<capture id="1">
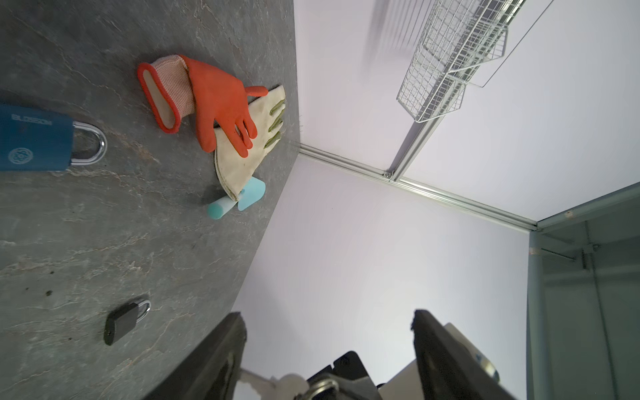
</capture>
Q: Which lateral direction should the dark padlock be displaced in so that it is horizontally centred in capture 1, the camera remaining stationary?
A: right
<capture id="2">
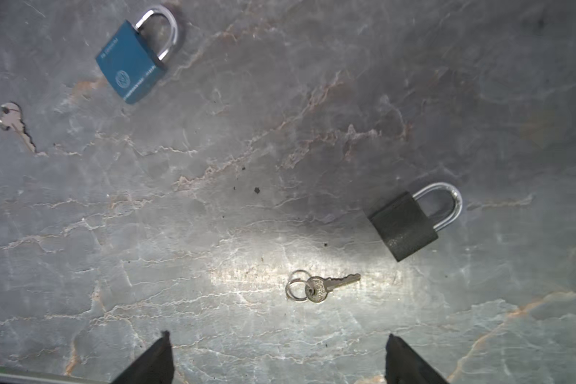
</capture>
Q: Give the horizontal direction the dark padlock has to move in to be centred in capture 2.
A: left
